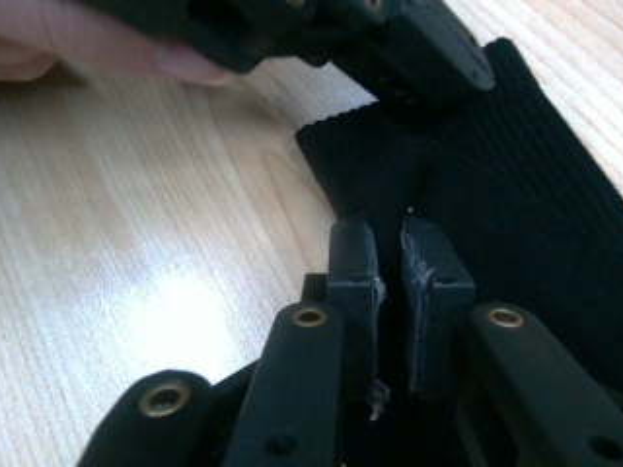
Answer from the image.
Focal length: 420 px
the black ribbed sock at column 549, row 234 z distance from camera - 9.0 centimetres
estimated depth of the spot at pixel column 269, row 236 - 12.2 centimetres
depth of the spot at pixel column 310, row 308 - 7.4 centimetres
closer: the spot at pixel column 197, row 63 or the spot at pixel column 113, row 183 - the spot at pixel column 197, row 63
